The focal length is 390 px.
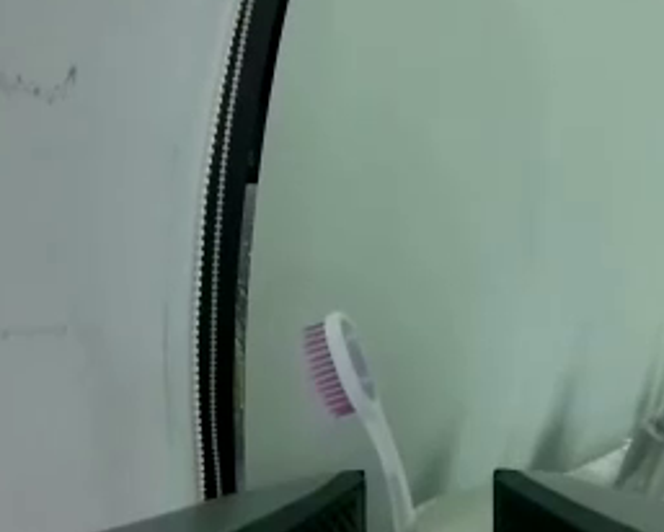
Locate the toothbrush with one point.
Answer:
(381,455)

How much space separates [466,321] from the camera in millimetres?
365

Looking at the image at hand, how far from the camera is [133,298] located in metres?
0.276

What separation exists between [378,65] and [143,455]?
1.204 feet

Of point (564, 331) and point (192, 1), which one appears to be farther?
point (564, 331)

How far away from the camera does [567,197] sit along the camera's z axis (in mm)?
384

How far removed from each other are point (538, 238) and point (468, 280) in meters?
0.102

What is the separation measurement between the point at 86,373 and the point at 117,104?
0.187 metres

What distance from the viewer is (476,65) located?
1.087 ft

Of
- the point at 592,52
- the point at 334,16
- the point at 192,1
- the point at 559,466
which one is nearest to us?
the point at 192,1

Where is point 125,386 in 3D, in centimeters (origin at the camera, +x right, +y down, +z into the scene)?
(-15.7, 8.7, 28.4)

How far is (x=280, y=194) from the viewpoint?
0.302 meters

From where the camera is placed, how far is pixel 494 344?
1.237 feet

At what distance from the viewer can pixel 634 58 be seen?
1.291ft

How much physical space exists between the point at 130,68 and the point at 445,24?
26.2 centimetres

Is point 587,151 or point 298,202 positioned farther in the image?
point 587,151

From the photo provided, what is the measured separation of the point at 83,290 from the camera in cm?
26.7

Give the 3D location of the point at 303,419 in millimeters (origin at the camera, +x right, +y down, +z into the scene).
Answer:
(-28, 131, 327)
